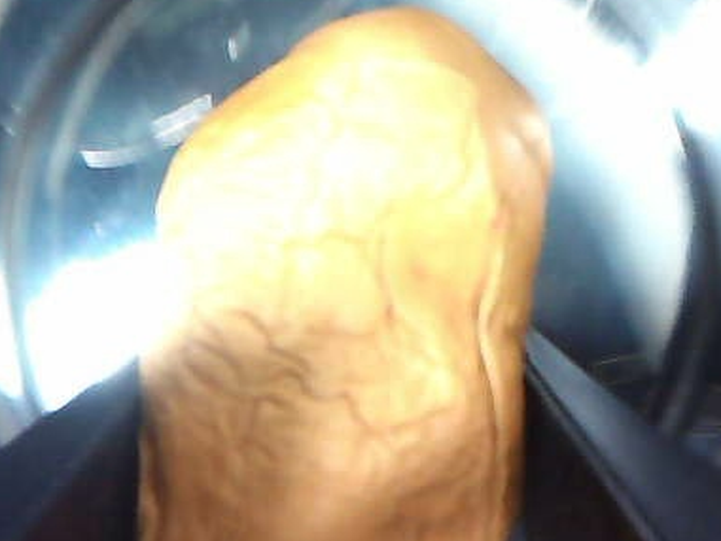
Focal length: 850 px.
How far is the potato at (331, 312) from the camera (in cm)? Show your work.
Physical span ≈ 4.3 cm
Endpoints: (161, 295), (524, 333)
Apparent span = sqrt((524 - 161)^2 + (333 - 295)^2) = 365 px
Distance = focal length * physical span / apparent span = 850 * 4.3 / 365 = 10.0 cm
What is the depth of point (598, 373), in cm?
15.5
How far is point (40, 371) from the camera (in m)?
0.163
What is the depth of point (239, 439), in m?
0.095
